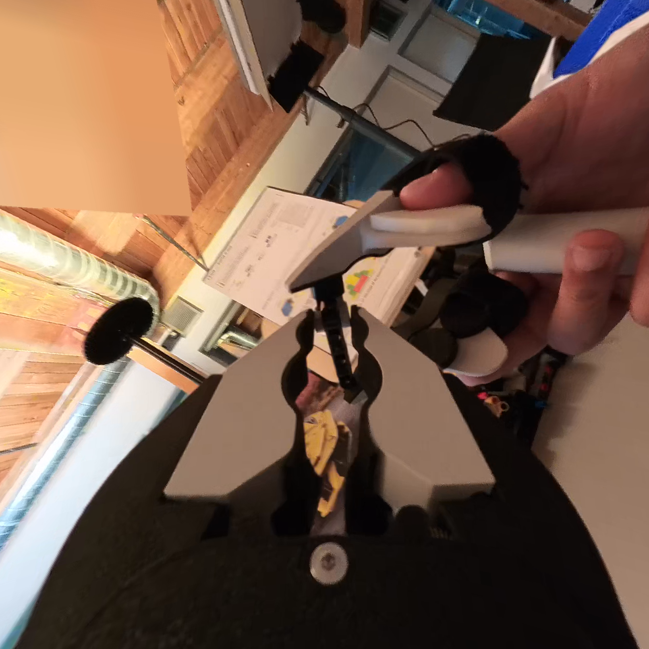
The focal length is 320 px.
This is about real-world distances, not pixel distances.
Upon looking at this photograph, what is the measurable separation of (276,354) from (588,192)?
0.479 ft

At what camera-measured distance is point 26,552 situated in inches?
138.81

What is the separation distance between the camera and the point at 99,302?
285.2 cm

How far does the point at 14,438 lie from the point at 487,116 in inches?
202.30

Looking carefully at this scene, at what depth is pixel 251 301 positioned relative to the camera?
68.6 cm

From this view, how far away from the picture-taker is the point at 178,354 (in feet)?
13.468

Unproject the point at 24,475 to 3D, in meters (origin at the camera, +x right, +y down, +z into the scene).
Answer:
(-2.742, 1.398, 2.982)

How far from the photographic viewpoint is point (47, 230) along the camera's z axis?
267.0 centimetres

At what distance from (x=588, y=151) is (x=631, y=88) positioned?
0.065ft

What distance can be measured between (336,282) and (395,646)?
11.6 centimetres

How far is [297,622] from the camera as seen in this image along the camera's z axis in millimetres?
42

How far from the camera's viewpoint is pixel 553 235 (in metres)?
0.133

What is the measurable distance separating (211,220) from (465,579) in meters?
4.639

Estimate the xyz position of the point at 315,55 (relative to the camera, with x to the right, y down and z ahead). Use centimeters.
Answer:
(-1.9, -65.5, 82.4)

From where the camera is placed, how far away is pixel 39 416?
3799 mm

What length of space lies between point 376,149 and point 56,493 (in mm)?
5821

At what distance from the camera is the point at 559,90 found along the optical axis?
0.402ft

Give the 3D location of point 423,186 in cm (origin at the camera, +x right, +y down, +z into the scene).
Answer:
(4.0, -5.4, 12.9)
